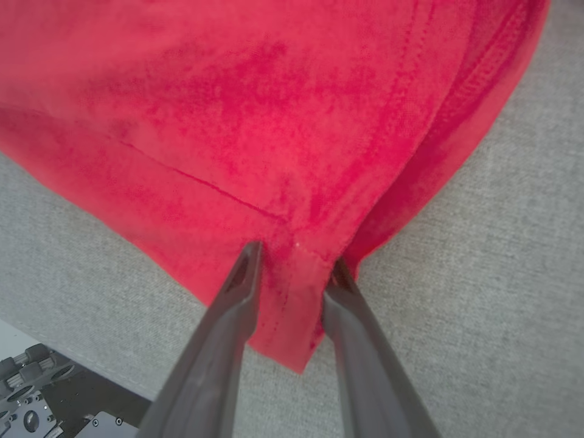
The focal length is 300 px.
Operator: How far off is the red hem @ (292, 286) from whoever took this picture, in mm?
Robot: Approx. 103 millimeters
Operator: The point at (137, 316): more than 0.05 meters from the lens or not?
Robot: Yes
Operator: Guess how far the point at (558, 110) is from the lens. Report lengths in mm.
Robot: Approx. 85 millimeters
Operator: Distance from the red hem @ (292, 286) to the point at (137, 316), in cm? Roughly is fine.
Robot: Approx. 7 centimeters
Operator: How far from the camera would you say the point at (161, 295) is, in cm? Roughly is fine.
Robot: Approx. 12 centimeters
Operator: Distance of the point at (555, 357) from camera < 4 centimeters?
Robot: No
